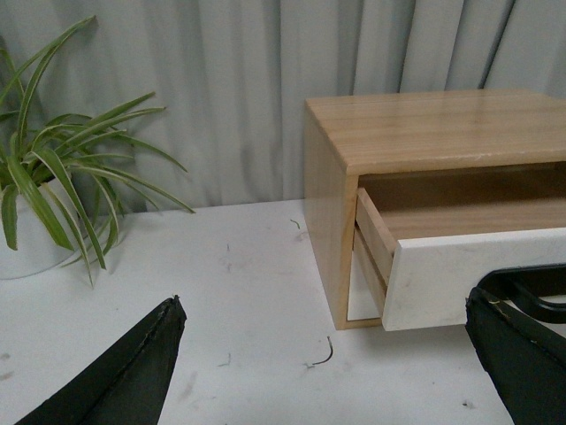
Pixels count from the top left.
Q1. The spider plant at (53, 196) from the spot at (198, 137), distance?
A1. 23.7 cm

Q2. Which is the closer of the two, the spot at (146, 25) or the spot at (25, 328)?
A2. the spot at (25, 328)

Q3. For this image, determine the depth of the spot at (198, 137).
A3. 59.6 cm

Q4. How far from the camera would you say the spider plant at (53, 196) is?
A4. 44.7 cm

